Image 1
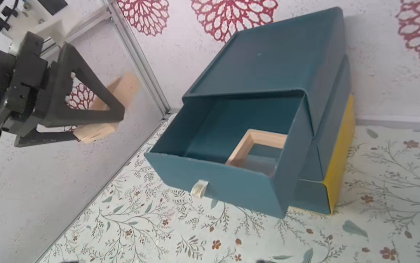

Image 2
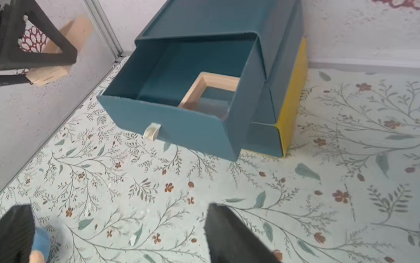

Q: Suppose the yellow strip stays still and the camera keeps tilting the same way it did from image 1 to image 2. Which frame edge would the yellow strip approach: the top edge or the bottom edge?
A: the top edge
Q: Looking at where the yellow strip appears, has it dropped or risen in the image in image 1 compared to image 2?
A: dropped
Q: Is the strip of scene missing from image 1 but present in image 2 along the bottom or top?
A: bottom
